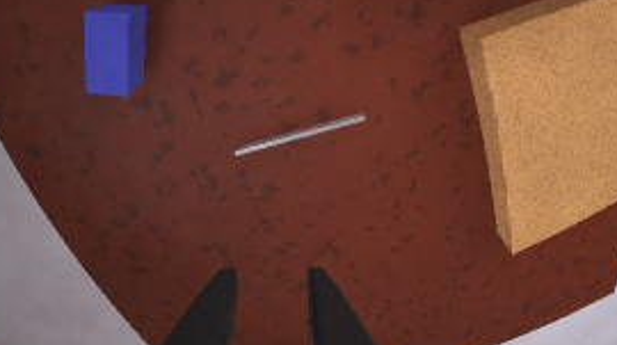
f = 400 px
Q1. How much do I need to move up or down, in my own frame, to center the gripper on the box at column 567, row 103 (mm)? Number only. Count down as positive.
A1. -42

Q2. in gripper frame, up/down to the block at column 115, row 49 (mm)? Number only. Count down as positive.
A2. -70

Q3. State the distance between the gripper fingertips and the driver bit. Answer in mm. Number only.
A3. 92

